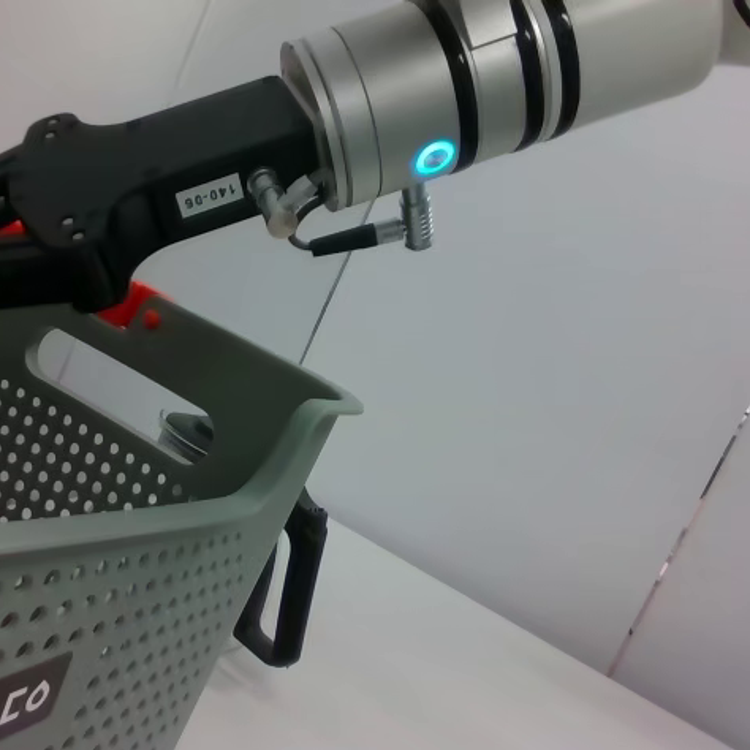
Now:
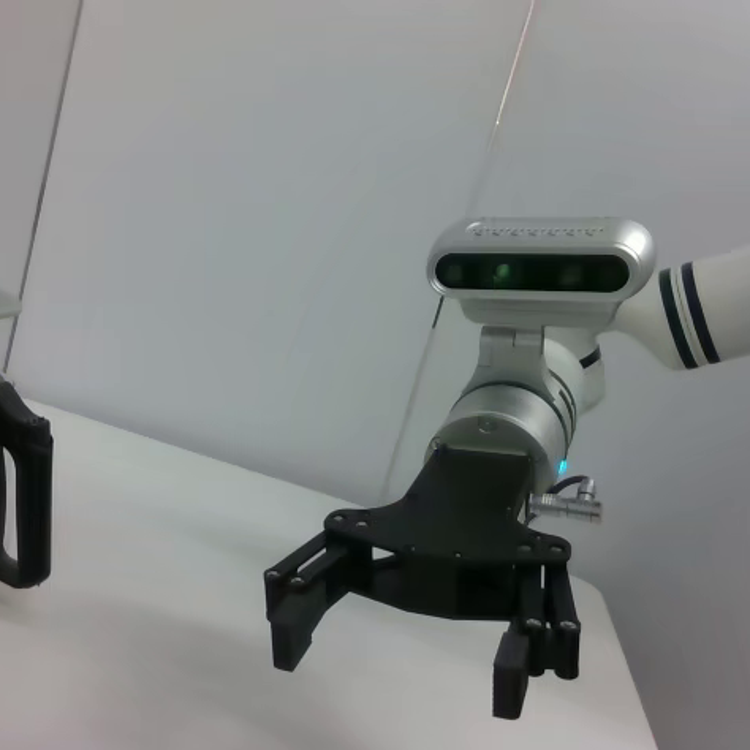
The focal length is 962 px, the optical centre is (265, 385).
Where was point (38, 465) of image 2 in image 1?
[310, 552]
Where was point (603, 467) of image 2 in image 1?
out of view
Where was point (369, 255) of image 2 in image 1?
[644, 412]
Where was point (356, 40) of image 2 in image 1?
[668, 201]
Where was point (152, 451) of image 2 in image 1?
[386, 562]
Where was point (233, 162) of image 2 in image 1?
[518, 298]
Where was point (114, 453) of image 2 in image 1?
[351, 556]
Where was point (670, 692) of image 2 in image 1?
out of view
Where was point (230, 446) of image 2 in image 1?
[461, 575]
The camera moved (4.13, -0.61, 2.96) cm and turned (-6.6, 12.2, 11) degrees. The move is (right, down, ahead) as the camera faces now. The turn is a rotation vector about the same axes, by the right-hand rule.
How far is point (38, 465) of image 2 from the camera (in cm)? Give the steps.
Same point in image 1: (310, 552)
Lens distortion: small
With the camera's turn undone = (310, 552) rotated by (6.6, -12.2, -11) degrees = (126, 449)
Disparity in x = 126 - 38 = 88 px
Pixels from centre = 126 - 265 = -139 px
Depth = (focal length * move right - pixels from centre * move ahead) / disparity = (962 * 4.13 - (-139) * 2.96) / 88 = (3973.06 - (-411.44)) / 88 = 4384.5 / 88 = 49.8 cm
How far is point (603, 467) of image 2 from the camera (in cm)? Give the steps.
Same point in image 1: out of view, so can't triangulate
Estimated depth ≈ 86.0 cm
